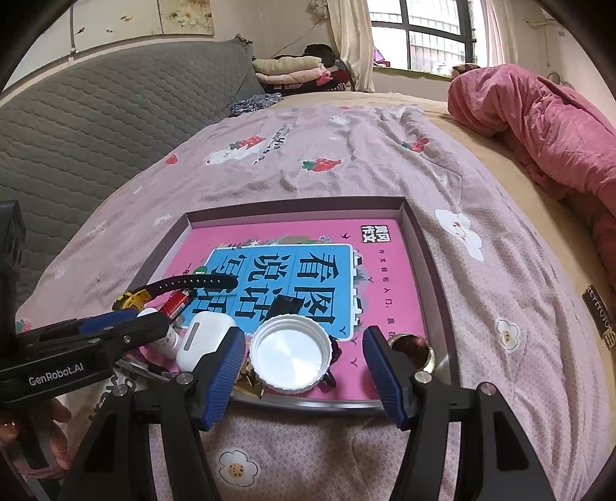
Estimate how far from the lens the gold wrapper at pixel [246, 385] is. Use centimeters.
Roughly 14.2cm
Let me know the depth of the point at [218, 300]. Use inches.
Roughly 8.7in
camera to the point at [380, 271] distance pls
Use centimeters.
Roughly 22.0cm
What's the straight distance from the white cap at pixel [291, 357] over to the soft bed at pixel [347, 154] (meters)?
Roughly 0.413m
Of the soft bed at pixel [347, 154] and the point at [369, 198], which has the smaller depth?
The point at [369, 198]
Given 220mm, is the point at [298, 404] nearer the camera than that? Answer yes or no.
Yes
